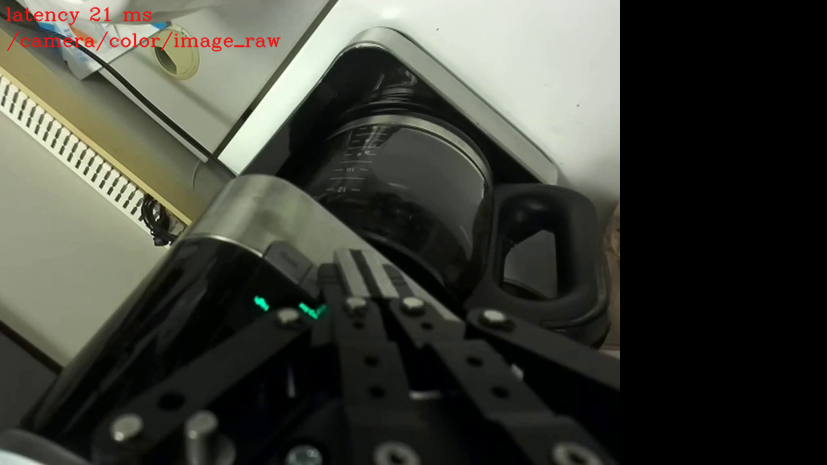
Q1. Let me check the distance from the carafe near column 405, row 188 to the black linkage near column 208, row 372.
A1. 21.1 cm

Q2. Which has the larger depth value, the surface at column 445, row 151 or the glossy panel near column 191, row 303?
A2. the surface at column 445, row 151

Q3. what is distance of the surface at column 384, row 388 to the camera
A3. 9.2 cm

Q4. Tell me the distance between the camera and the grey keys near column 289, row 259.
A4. 17.0 cm

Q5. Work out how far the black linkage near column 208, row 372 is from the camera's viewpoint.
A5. 10.0 cm

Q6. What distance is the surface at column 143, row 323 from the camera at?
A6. 14.7 cm

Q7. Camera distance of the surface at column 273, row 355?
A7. 10.7 cm

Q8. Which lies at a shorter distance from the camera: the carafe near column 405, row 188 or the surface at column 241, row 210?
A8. the surface at column 241, row 210

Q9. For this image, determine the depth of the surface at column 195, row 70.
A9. 62.1 cm

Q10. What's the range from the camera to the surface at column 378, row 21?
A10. 37.3 cm

